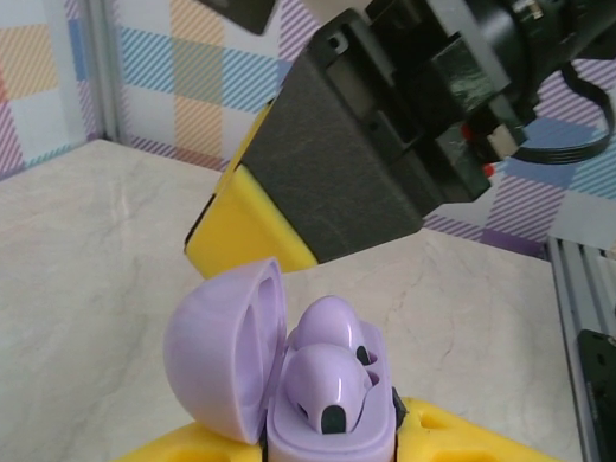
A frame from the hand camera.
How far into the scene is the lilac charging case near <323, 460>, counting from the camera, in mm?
61 millimetres.

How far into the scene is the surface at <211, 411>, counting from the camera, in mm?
65 millimetres.

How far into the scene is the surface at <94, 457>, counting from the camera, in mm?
315 millimetres.

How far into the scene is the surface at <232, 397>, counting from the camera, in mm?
63 millimetres.

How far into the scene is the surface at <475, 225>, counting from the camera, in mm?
695 millimetres.

